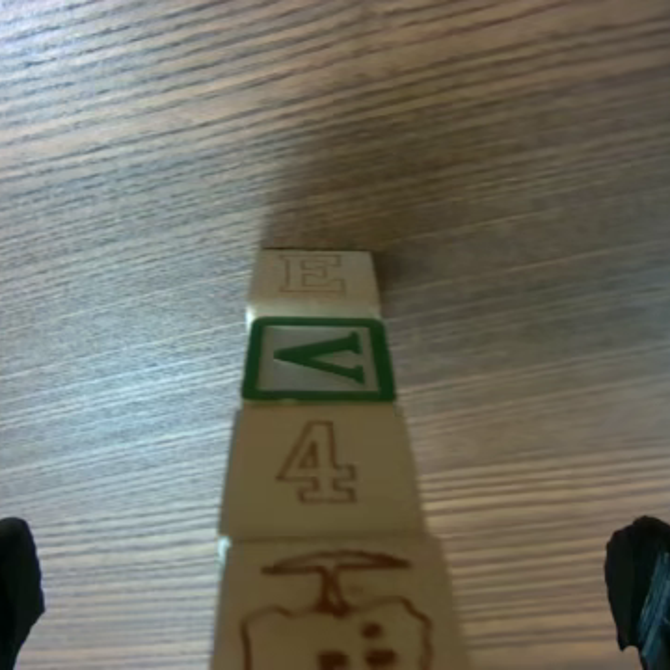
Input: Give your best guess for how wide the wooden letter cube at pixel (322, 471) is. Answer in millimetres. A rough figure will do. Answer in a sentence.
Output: The true width of the wooden letter cube at pixel (322, 471) is 30mm.
